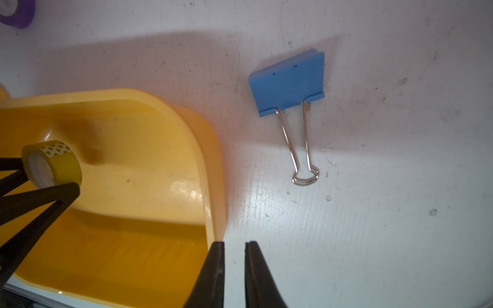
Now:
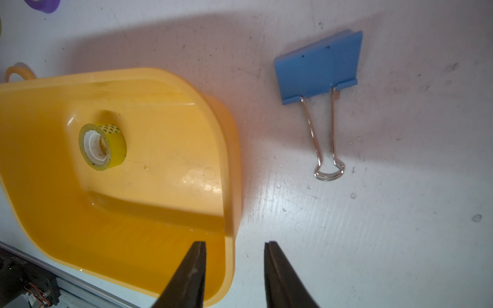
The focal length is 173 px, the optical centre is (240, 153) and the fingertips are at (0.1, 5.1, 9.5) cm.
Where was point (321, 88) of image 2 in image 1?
[294, 101]
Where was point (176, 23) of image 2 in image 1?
[155, 40]
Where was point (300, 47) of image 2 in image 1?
[272, 63]
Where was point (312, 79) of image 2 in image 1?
[285, 93]
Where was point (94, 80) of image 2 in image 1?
[71, 100]
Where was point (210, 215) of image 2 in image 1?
[195, 225]
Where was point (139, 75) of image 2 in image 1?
[117, 95]
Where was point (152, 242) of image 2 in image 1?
[137, 256]
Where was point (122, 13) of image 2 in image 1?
[100, 29]
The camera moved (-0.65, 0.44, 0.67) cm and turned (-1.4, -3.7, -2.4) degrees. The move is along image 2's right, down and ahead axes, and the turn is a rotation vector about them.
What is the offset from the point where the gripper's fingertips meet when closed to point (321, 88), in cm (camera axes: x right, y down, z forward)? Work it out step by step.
In image 1: (294, 101)
Lens distortion: small
Corrected for the turn = (294, 101) rotated by (1.4, 3.7, 2.4) degrees = (309, 98)
Parallax in x = 309 − 321 = -12 px
Pixels from centre = 309 − 240 = 69 px
Depth = (focal length × move right − pixels from centre × move ahead) ÷ parallax = (173 × (-0.65) − 69 × 0.67) ÷ (-12) = (-112.45 − 46.23) ÷ (-12) = -158.68 ÷ (-12) = 13.2 cm
Right of the camera ≈ 6.3 cm
Down from the camera ≈ -4.7 cm
Offset = (right, down, depth) − fingertips = (6.3, -4.7, 13.2) − (0.1, 5.1, 9.5) = (6.2, -9.8, 3.7) cm
Between the fingers? no
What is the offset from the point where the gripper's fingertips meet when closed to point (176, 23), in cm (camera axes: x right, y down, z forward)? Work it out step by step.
In image 1: (155, 40)
Lens distortion: small
Corrected for the turn = (155, 40) rotated by (1.4, 3.7, 2.4) degrees = (172, 34)
Parallax in y = 34 − 23 = 11 px
Pixels from centre = 34 − 153 = -119 px
Depth = (focal length × move down − pixels from centre × move ahead) ÷ parallax = (173 × 0.44 − (-119) × 0.67) ÷ 11 = (76.12 − (-79.73)) ÷ 11 = 155.85 ÷ 11 = 14.2 cm
Right of the camera ≈ -5.3 cm
Down from the camera ≈ -10.0 cm
Offset = (right, down, depth) − fingertips = (-5.3, -10.0, 14.2) − (0.1, 5.1, 9.5) = (-5.4, -15.1, 4.7) cm
Between the fingers? no
